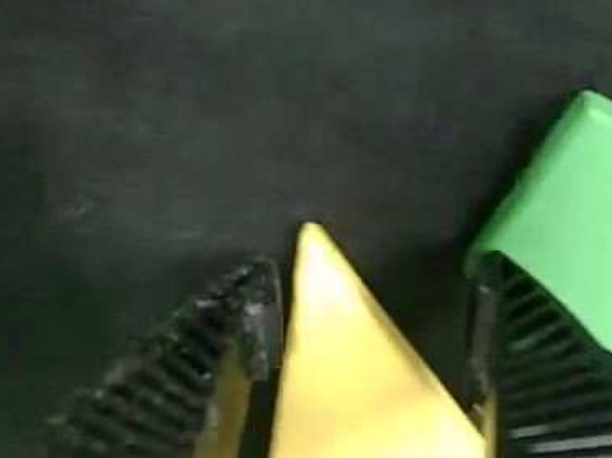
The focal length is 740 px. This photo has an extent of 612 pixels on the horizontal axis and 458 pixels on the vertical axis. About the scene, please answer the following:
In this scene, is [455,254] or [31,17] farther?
[455,254]

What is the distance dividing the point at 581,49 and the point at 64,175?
0.079 meters

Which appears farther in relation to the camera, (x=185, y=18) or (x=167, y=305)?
(x=167, y=305)

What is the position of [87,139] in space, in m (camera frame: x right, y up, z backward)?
(-0.032, 0.013, -0.111)

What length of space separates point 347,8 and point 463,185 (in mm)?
34

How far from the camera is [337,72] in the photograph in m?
0.107

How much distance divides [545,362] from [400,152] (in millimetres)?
37

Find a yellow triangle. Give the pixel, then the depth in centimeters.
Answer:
(360, 413), 12.6 centimeters

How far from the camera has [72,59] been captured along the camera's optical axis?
105 millimetres

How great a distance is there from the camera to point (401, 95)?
0.358 ft

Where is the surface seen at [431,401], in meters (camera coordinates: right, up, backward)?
(0.021, -0.029, -0.125)

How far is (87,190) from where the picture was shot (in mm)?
115

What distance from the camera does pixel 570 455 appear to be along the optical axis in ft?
0.284

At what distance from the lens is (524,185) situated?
0.111 meters

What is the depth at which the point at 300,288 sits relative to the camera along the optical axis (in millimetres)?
116

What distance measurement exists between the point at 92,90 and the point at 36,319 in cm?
4.2

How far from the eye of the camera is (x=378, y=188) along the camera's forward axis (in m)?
0.117
